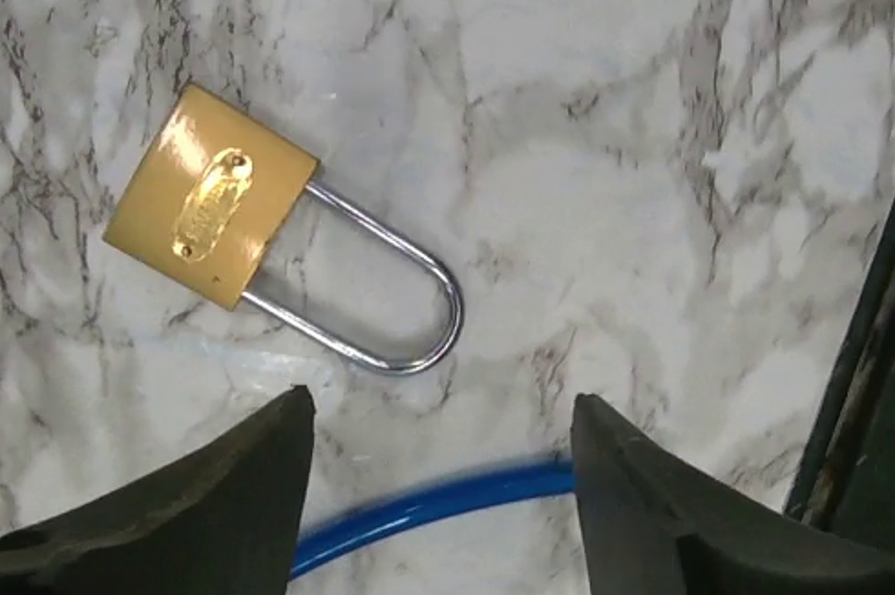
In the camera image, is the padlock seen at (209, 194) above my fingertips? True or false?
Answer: true
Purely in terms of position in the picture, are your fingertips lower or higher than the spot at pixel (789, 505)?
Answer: higher
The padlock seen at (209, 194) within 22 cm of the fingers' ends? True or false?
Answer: true
